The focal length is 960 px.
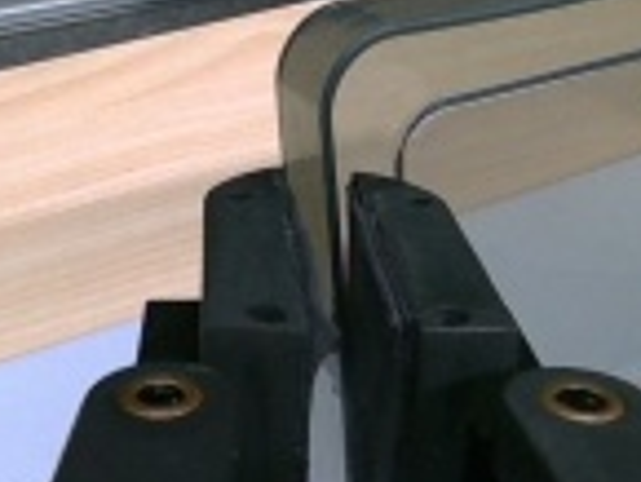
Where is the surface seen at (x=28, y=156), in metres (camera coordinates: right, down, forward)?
(-0.082, -0.024, 0.266)

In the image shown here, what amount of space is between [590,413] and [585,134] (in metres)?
0.075

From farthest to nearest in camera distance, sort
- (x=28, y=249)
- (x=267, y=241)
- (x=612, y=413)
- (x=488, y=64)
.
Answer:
(x=28, y=249), (x=488, y=64), (x=267, y=241), (x=612, y=413)

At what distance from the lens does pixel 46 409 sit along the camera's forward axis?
8.24 inches

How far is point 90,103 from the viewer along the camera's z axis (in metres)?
0.280

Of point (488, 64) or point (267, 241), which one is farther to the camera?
point (488, 64)

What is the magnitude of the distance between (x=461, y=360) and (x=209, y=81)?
22.6 cm

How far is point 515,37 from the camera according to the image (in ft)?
0.394

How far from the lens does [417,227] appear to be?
0.098 m

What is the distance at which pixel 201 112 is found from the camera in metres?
0.287

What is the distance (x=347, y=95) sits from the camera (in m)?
0.112

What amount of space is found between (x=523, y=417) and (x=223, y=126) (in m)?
0.223

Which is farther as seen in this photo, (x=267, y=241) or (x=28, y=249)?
(x=28, y=249)

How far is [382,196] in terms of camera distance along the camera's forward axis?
0.338ft

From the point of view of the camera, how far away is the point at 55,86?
0.281 meters

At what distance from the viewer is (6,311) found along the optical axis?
241mm

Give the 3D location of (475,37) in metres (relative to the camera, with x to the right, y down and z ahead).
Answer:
(0.018, -0.024, 0.117)

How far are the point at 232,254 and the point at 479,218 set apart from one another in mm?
57

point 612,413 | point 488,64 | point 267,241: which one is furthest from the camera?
point 488,64

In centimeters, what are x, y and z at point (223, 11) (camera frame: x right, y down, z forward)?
(-12.0, -28.0, 117.0)

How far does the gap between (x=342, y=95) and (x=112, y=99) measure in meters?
0.184

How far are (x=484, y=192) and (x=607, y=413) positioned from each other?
6.8cm
